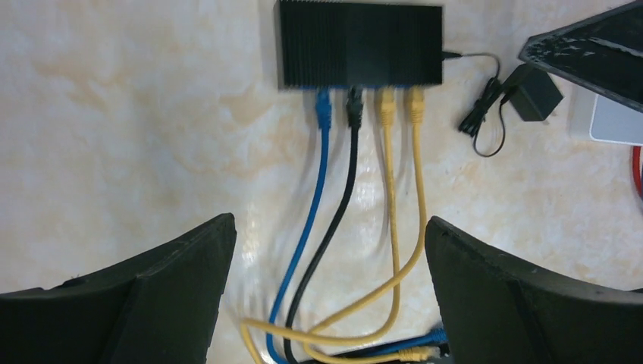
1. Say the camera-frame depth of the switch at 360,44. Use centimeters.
25.7 centimeters
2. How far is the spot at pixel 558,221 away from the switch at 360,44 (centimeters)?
31.4 centimeters
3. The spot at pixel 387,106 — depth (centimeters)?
28.2 centimeters
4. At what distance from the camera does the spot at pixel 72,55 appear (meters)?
0.230 meters
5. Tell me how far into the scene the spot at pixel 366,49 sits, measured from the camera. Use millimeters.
259 millimeters
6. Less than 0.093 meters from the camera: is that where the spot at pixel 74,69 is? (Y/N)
N
